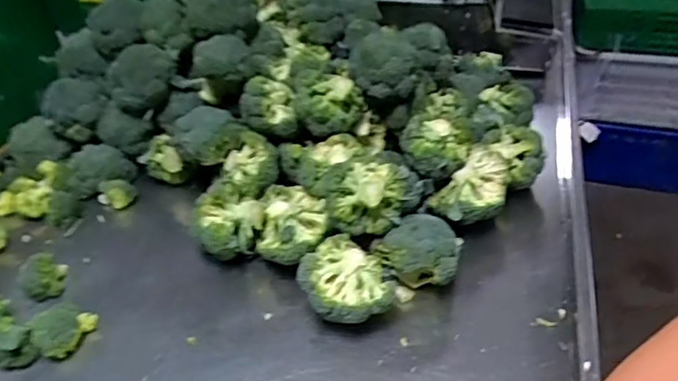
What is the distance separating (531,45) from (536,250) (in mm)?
677

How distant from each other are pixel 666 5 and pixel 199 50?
5.414 ft

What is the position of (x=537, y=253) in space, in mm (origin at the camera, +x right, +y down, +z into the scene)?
(320, 102, 859)

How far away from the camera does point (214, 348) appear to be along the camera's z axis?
73.1cm

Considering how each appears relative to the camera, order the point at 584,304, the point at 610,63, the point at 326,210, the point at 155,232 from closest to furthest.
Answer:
the point at 584,304
the point at 326,210
the point at 155,232
the point at 610,63

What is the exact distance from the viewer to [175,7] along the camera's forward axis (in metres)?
0.967

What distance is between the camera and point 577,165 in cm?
95.3

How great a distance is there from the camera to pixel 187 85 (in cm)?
94.5

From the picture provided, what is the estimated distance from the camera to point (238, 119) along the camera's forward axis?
0.919m

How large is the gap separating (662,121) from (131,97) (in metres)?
1.786

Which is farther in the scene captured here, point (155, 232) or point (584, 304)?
point (155, 232)

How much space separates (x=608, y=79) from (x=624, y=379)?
176.5 cm

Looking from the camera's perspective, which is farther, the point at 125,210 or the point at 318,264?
the point at 125,210

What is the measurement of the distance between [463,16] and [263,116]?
63.7cm

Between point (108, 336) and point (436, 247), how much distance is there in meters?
0.482

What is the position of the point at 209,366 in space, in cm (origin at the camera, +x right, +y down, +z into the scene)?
(-17.2, 23.4, 70.7)

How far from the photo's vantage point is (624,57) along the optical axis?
1787 millimetres

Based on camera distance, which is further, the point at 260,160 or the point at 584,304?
the point at 260,160

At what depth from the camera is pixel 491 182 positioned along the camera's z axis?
0.876m

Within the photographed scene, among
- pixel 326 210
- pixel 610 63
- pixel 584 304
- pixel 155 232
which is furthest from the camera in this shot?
pixel 610 63

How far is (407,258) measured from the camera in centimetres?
73.4

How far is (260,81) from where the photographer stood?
0.908 m

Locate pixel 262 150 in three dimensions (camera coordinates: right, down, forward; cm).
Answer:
(-13.2, -6.9, 92.0)
